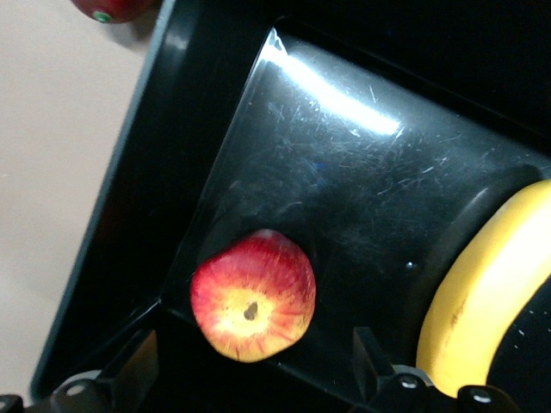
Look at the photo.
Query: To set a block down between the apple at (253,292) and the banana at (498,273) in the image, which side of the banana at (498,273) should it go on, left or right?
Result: left
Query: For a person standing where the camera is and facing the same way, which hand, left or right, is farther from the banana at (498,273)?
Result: left
